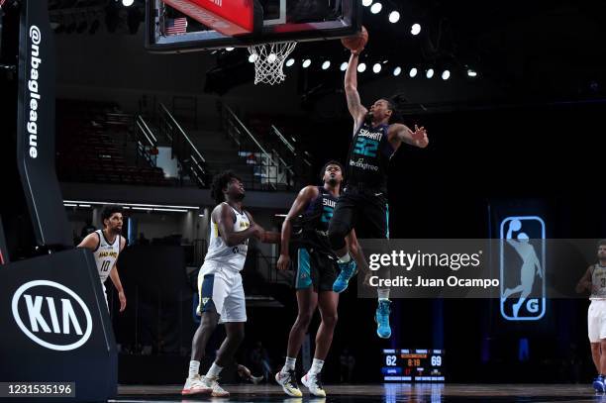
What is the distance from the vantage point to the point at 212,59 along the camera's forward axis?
27391 mm

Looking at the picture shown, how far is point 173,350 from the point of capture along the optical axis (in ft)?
57.0

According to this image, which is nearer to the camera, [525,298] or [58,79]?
[525,298]

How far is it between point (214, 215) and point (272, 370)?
42.7 ft

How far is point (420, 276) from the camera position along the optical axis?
20.3 metres

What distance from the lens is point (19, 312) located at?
5.97 metres

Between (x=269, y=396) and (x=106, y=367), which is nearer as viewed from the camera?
(x=106, y=367)

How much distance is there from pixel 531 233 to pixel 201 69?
11.8 metres

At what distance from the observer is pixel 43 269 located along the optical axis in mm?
6152

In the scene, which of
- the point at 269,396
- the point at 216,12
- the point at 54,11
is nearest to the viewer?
the point at 216,12

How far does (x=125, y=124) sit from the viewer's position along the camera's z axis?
82.8 feet

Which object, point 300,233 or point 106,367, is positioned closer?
point 106,367

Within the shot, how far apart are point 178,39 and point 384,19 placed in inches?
390

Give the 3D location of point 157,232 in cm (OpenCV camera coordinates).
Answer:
(-419, 89, 2723)

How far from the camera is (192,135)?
1033 inches

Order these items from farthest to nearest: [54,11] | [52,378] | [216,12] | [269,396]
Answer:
1. [54,11]
2. [269,396]
3. [216,12]
4. [52,378]

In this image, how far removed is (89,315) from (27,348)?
1.62 feet

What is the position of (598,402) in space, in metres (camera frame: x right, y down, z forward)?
(2.39, 1.63, 7.63)

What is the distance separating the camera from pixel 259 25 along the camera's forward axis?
7.93 meters

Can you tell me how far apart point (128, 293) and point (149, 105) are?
9.97 meters

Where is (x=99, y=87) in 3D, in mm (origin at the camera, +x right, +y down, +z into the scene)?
(-5747, -3216, 26609)

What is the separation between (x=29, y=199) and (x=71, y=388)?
4.50 feet

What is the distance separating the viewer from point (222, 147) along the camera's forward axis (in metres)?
26.2
